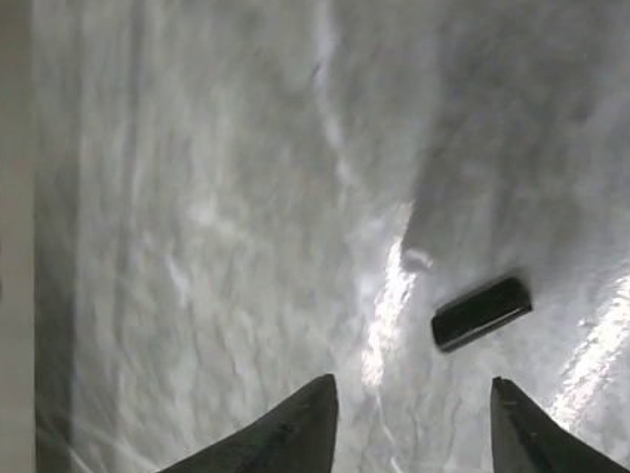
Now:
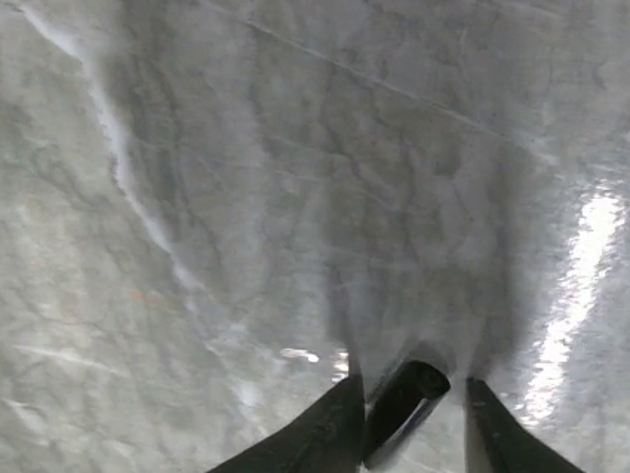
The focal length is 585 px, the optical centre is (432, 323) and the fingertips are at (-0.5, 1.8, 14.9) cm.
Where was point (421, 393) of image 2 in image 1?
[514, 304]
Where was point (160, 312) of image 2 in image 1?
[316, 199]
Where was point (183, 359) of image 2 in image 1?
[321, 245]
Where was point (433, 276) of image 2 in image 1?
[548, 204]
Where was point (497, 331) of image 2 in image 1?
[589, 262]
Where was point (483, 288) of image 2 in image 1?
[587, 222]
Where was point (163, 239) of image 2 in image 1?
[336, 137]
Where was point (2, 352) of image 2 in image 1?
[176, 216]
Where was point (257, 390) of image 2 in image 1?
[373, 284]
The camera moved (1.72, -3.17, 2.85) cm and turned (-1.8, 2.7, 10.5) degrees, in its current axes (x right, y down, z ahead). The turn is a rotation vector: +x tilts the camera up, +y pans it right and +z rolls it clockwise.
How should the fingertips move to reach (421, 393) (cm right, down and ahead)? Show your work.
Match in image 1: (514, 304)
Lens distortion: small
Corrected for the turn = (514, 304) rotated by (1.8, -2.7, -10.5) degrees = (480, 274)
Disparity in y = 274 - 393 = -119 px
Pixels from centre = 274 - 323 = -49 px
Depth = (focal length · move down - pixels from centre · move ahead) / disparity = (585 · (-3.17) - (-49) · 2.85) / (-119) = (-1854.45 - (-139.65)) / (-119) = -1714.8 / (-119) = 14.4 cm
Right of the camera = (x - centre x) · depth / focal length = (421 - 432) · 14.4 / 585 = -0.3 cm
Down from the camera = (y - centre y) · depth / focal length = (393 - 323) · 14.4 / 585 = 1.7 cm
From the fingertips = (right, down, depth) - fingertips = (-0.3, 1.7, 14.4) - (-0.5, 1.8, 14.9) = (0.2, -0.1, -0.5) cm
Between the fingers? yes
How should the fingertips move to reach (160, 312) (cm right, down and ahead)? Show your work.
Match in image 1: (316, 199)
Lens distortion: small
Corrected for the turn = (316, 199) rotated by (1.8, -2.7, -10.5) degrees = (263, 204)
Disparity in y = 204 - 312 = -108 px
Pixels from centre = 204 - 323 = -119 px
Depth = (focal length · move down - pixels from centre · move ahead) / disparity = (585 · (-3.17) - (-119) · 2.85) / (-108) = (-1854.45 - (-339.15)) / (-108) = -1515.3 / (-108) = 14.0 cm
Right of the camera = (x - centre x) · depth / focal length = (160 - 432) · 14.0 / 585 = -6.5 cm
Down from the camera = (y - centre y) · depth / focal length = (312 - 323) · 14.0 / 585 = -0.3 cm
From the fingertips = (right, down, depth) - fingertips = (-6.5, -0.3, 14.0) - (-0.5, 1.8, 14.9) = (-6.0, -2.1, -0.9) cm
Between the fingers? no
